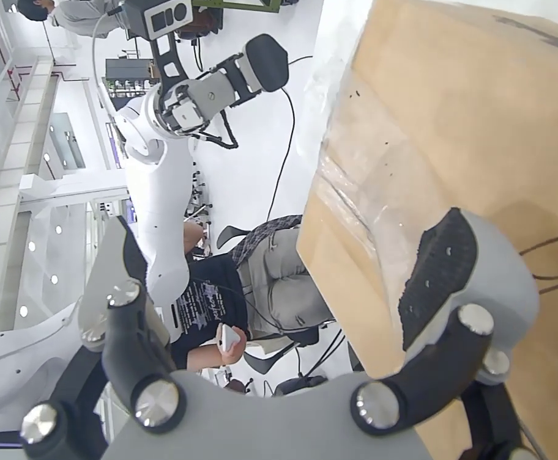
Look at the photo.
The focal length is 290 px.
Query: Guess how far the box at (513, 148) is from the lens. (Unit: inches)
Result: 3.9 in
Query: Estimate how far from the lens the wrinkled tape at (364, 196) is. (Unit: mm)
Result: 183 mm
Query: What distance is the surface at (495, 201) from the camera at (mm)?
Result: 109 mm
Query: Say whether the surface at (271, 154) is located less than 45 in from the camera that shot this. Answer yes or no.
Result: no
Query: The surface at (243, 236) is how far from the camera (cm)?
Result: 120.8 cm
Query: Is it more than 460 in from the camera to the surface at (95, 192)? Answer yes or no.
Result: no
